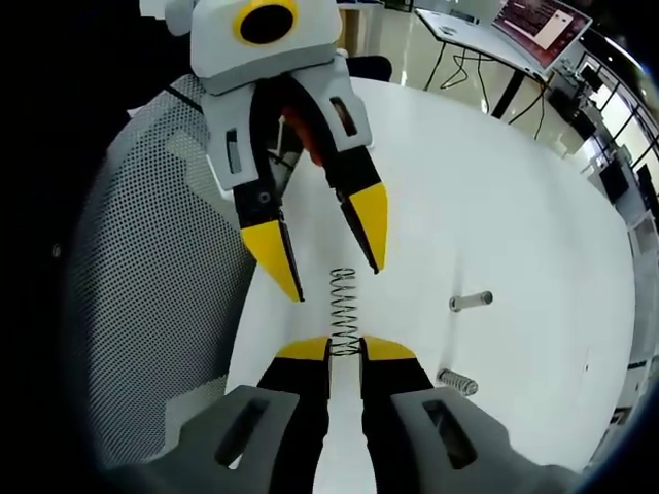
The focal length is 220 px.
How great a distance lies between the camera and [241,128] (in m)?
0.09

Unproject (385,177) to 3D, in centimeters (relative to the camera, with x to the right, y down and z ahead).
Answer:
(5.8, -8.2, 25.5)

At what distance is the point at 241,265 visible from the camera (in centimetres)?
23.7

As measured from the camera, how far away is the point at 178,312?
16.7 centimetres

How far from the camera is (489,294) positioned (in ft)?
0.47

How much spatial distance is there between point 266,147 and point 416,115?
0.988 feet

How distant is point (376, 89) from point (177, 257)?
0.41 meters

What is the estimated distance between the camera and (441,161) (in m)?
0.27

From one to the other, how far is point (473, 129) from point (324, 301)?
1.239 ft

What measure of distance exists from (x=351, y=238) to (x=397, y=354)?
0.15 meters

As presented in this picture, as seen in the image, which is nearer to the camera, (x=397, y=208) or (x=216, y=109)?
(x=216, y=109)

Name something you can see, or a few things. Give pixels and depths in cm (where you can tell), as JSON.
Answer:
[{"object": "spring", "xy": [342, 303], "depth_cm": 20.5}, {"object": "grey mesh chair", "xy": [155, 258]}]

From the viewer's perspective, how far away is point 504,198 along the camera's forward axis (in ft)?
0.81

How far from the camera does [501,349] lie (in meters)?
0.18

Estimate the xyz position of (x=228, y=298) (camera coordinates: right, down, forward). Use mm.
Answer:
(-127, 63, 224)

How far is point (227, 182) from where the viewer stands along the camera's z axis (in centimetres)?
9.8

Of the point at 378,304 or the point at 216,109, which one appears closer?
the point at 216,109

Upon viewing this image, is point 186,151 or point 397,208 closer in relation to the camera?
point 186,151
